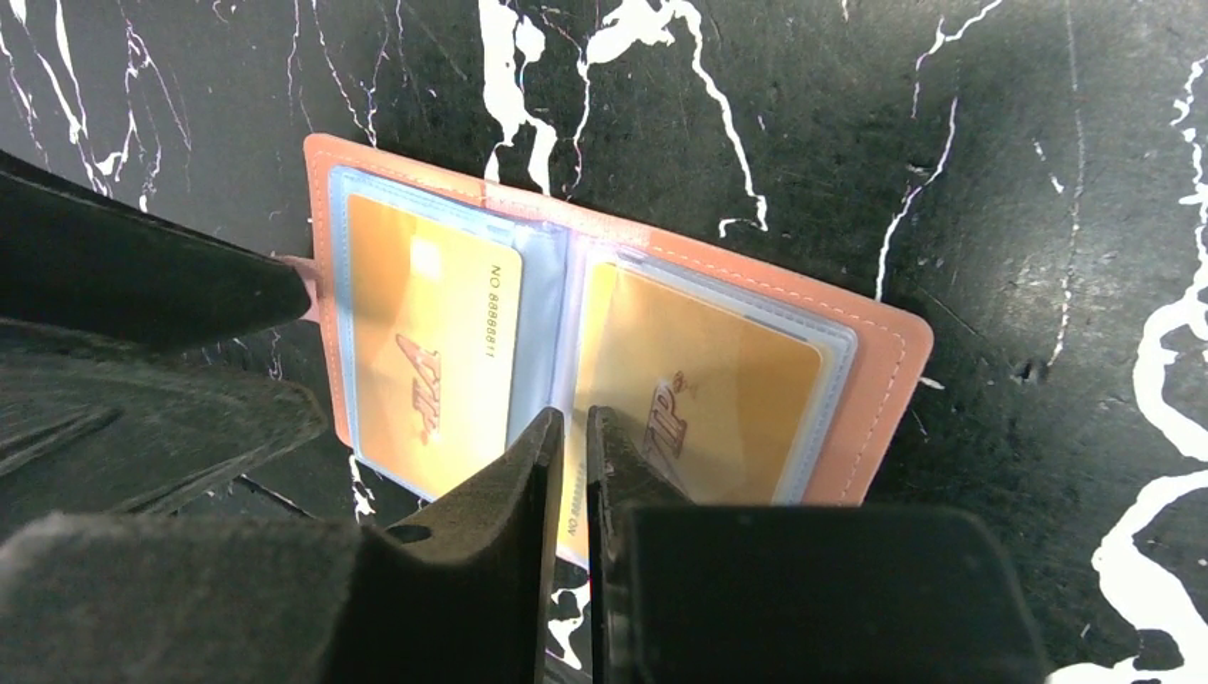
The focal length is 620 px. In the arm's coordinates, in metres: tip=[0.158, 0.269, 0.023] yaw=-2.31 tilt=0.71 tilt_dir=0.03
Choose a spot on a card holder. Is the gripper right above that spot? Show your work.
Card holder: at (886, 382)
Going straight down, the gripper lands at: (581, 414)
Offset right in the image ~ 0.065 m
Offset up in the image ~ 0.023 m
Image right, in the arm's axes = (cos(yaw), sin(yaw)) = (cos(-2.31), sin(-2.31)) = (-0.674, -0.739)
Image up, in the arm's axes = (-sin(yaw), cos(yaw)) = (0.739, -0.674)
Move = offset right * image right + offset up * image up = 0.065 * (-0.674, -0.739) + 0.023 * (0.739, -0.674) = (-0.027, -0.064) m
Goal = tip + move = (0.158, 0.269) + (-0.027, -0.064) = (0.131, 0.205) m
Distance to move = sqrt((-0.027)**2 + (-0.064)**2) = 0.069 m
Lined up (within 0.02 m)? 0.069 >= 0.02, so no
